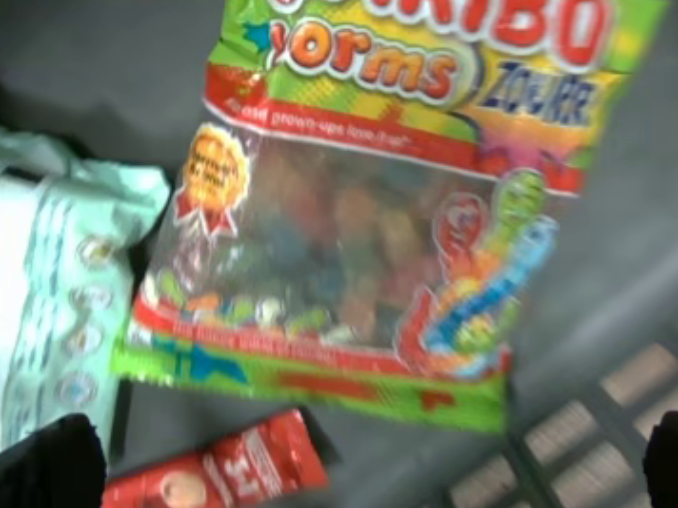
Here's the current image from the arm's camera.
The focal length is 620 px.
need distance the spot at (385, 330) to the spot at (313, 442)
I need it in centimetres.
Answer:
6.9 cm
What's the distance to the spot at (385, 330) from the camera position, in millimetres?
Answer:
206 mm
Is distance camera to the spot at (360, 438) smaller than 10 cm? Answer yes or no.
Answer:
no
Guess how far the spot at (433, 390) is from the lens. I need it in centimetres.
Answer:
22.5 cm
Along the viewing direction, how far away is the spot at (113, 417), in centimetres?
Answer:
22.3 cm
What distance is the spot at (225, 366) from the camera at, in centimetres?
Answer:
21.1 cm
